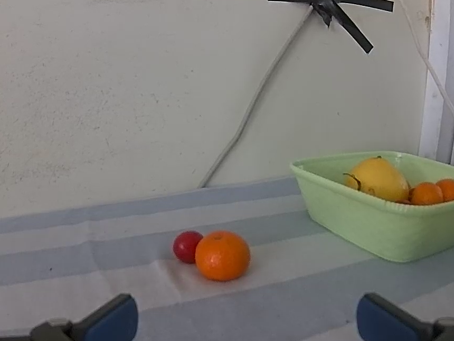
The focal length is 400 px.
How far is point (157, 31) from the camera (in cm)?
41.2
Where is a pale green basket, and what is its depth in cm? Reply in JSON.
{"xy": [394, 232], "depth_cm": 28.3}
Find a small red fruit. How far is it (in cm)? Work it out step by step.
Location: (186, 244)
Edges: (181, 261), (191, 230)
Size in the image = √((191 − 181)² + (261 − 230)²) = 33 px
Real size ≈ 2.4 cm
Distance = focal length × real size / size in the image = 400 × 2.4 / 33 = 29.1 cm
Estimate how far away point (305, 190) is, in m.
0.369
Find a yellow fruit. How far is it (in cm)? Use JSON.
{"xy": [376, 177], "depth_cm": 34.9}
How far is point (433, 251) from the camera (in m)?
0.306
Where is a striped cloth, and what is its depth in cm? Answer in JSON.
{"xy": [271, 337], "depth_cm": 21.6}
